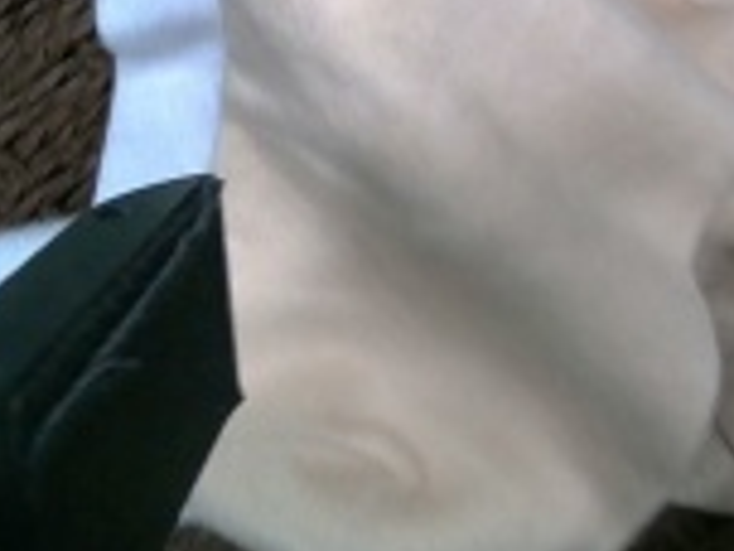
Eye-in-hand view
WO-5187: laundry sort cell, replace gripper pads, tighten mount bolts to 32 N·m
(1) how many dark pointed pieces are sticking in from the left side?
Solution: just one
(2) camera to the spot at 311,147 distance pls
Roughly is fine.
Solution: 137 millimetres.
(3) I want the one farther from the camera, the spot at 263,480 or the spot at 108,389.
Solution: The spot at 263,480.
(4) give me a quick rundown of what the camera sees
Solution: A blurry close-up of a pale beige, soft-looking surface with folds and shadows fills most of the view. A dark angular piece, likely a gripper finger, comes in from the lower left, with a whitish strip above it. A brown, woven-looking texture shows at the upper left.
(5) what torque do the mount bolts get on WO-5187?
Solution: The mount bolts get tightened to 32 N·m.
(6) What is the distance between the camera and the spot seen at 475,239? Roughly is fine.
Solution: 132 millimetres.
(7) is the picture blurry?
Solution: yes, quite blurry
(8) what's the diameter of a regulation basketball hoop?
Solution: 18 inches, about 46 cm
